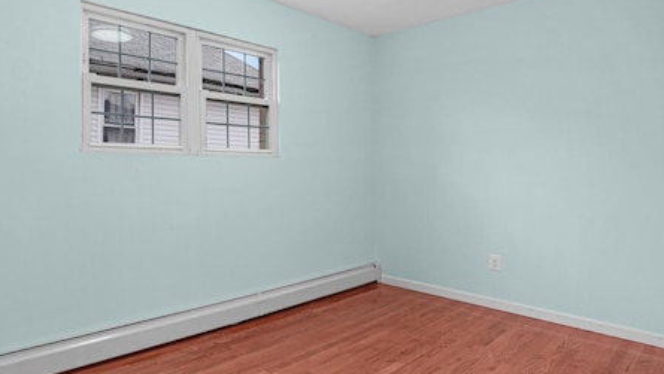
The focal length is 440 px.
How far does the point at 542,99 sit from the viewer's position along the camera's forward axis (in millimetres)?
3548

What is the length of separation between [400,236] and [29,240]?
10.5ft

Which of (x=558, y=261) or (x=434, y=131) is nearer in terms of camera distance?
(x=558, y=261)

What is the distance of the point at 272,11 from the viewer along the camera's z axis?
363 centimetres

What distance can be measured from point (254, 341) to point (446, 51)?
9.86 feet

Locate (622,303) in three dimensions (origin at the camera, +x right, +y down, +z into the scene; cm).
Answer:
(202, 81, 322)

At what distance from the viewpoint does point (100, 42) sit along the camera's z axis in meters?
2.75

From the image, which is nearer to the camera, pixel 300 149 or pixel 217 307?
pixel 217 307

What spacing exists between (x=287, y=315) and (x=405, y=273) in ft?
4.63

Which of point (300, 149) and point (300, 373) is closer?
point (300, 373)

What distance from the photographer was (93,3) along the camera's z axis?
102 inches

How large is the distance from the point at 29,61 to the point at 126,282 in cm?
141

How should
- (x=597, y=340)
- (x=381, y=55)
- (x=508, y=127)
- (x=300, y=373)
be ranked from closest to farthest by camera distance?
1. (x=300, y=373)
2. (x=597, y=340)
3. (x=508, y=127)
4. (x=381, y=55)

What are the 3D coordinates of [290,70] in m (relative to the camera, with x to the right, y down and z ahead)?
(-0.37, -1.01, 3.80)

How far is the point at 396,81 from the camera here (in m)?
4.50

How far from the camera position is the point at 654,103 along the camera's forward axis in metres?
3.05

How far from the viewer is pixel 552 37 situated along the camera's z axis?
3493 mm

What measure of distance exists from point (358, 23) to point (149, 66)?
6.86 feet

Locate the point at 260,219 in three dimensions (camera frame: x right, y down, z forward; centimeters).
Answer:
(-59, 27, 359)

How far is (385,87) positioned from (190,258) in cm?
264

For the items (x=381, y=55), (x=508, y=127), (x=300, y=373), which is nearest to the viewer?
(x=300, y=373)

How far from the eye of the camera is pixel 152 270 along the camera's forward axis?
2889 mm

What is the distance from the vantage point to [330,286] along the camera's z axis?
13.4 feet
